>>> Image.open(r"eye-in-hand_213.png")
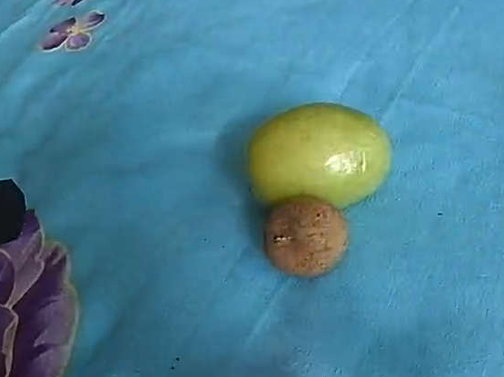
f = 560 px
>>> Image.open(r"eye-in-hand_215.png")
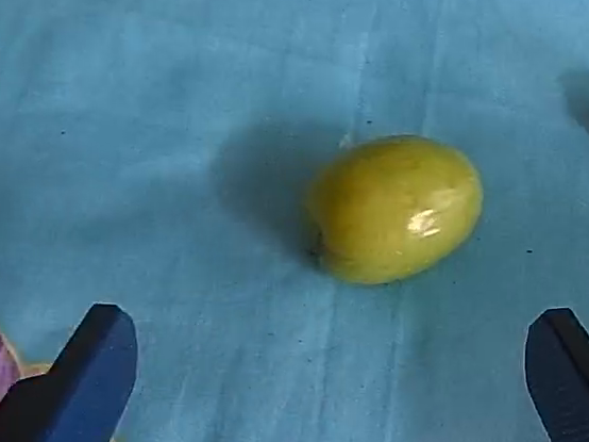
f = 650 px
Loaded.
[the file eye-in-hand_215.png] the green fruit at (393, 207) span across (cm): 4.9
